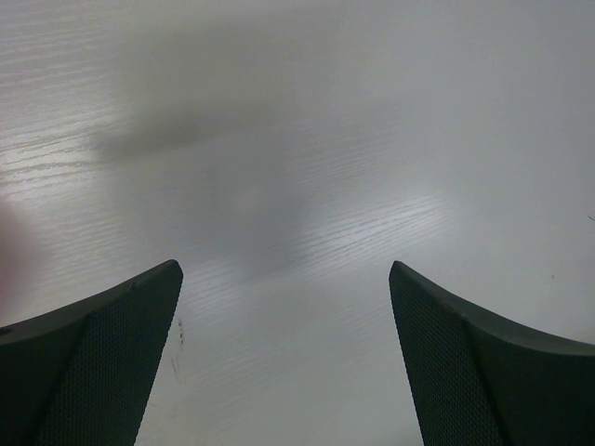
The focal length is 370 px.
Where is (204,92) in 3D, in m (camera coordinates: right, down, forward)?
(-0.054, -0.078, 0.211)

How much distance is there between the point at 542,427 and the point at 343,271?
0.221 m

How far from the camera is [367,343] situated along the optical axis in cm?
31.1

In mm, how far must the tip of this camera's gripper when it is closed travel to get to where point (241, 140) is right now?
107

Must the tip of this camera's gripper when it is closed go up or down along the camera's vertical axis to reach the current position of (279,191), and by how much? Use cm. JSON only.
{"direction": "up", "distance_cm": 4.0}

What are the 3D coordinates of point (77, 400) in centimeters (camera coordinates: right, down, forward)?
(-4.9, 3.9, 8.0)

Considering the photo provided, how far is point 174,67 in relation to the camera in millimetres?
201

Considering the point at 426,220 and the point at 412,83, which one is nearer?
the point at 412,83

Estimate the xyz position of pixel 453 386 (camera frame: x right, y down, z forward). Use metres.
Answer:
(0.038, 0.039, 0.088)

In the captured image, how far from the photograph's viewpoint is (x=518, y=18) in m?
0.274

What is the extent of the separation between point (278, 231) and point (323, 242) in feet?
0.119

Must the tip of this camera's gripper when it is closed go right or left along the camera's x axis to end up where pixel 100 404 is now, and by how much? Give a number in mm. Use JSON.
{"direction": "left", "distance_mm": 43}

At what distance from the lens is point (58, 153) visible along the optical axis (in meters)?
0.193

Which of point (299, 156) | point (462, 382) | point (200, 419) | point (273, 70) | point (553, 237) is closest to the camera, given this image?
point (462, 382)

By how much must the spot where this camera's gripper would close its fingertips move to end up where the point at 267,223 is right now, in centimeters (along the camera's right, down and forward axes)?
(-1.4, -1.9, 9.8)

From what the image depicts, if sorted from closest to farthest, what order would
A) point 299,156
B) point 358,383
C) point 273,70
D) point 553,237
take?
point 273,70 → point 299,156 → point 358,383 → point 553,237

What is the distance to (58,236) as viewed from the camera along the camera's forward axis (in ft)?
0.669

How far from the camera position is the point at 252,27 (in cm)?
21.0

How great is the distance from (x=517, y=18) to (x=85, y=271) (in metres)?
0.351

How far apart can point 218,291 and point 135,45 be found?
15.4 cm

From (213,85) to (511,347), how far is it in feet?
0.654

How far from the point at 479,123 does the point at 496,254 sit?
12.6 cm

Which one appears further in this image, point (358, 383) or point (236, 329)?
point (358, 383)

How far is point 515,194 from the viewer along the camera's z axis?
1.068 ft

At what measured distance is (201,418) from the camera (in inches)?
10.69

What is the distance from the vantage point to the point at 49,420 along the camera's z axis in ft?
0.236

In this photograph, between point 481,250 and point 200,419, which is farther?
point 481,250
